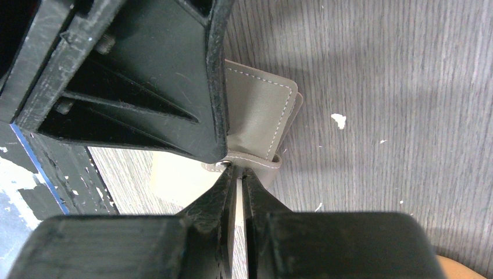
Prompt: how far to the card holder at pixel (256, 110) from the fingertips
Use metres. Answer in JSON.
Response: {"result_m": 0.041}

